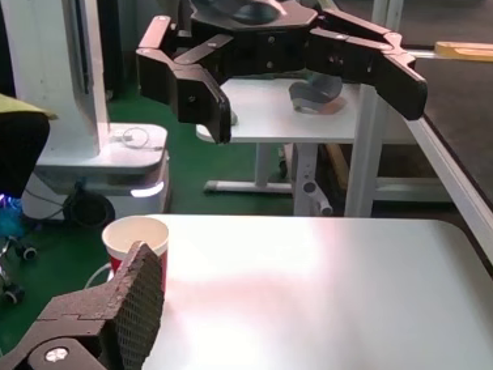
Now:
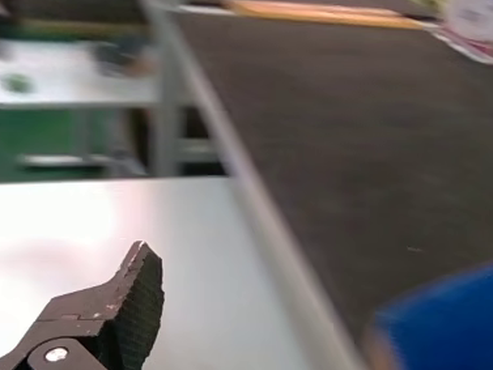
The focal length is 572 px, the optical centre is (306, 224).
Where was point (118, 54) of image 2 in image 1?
[314, 91]
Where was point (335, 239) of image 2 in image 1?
out of view
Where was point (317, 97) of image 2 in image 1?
out of view
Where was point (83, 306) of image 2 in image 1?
on the gripper
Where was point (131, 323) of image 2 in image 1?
on the gripper
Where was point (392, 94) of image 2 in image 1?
out of view
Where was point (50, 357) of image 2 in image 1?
on the gripper
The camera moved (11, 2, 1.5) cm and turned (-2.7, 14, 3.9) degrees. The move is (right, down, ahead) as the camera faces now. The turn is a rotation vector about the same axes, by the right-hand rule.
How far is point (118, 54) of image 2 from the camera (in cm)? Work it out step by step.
In image 1: (314, 91)
Lens distortion: small
Without the rotation = (314, 91) rotated by (2.7, -14, -3.9) degrees = (161, 62)
Shift in x = 161 - 118 = 43 px
Pixels from centre = 161 - 306 = -145 px
Depth = (focal length × move right - pixels from centre × move ahead) / shift = (572 × 11 - (-145) × 1.5) / 43 = (6292 - (-217.5)) / 43 = 6509.5 / 43 = 151.4 cm
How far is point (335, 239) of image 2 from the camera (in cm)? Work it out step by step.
In image 1: out of view, so can't triangulate
Depth by eye ≈ 51.4 cm
